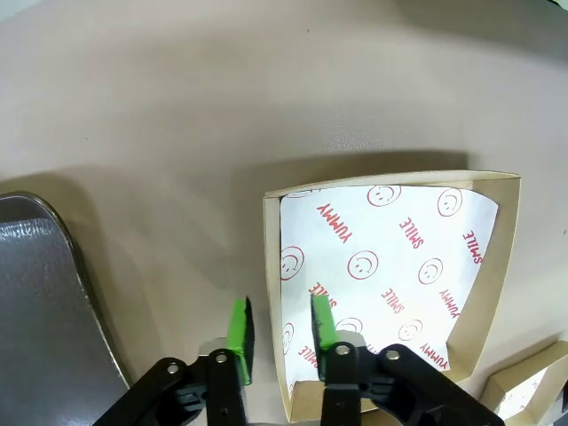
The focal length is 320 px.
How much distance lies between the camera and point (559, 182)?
170 mm

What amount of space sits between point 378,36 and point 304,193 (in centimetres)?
8.6

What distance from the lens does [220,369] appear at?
9.0cm

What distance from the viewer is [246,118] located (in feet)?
0.466

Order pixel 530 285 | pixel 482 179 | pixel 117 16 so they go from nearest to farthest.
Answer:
pixel 117 16 → pixel 482 179 → pixel 530 285

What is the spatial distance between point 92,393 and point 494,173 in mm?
295

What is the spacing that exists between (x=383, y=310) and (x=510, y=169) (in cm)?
11.9

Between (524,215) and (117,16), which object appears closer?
(117,16)

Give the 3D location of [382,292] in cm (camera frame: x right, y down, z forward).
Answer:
(5.7, 4.4, 17.7)

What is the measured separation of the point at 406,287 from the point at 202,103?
14.9 cm

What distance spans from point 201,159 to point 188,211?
0.027 m

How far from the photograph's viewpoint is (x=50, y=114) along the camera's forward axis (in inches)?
5.07

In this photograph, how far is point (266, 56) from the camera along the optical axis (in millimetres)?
134

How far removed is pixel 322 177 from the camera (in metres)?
0.154

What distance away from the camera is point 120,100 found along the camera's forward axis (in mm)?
132

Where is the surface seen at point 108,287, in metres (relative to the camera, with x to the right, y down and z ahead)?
(-0.099, 0.040, 0.161)

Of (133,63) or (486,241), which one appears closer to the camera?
(133,63)

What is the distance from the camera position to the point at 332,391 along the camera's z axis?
0.080m

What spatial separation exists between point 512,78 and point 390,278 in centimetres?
14.4

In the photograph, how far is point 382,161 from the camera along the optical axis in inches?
6.08

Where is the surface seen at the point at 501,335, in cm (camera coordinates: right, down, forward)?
(17.9, 9.6, 20.8)

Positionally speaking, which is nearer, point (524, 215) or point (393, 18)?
point (393, 18)

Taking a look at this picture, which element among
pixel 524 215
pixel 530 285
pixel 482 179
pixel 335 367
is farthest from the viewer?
pixel 530 285
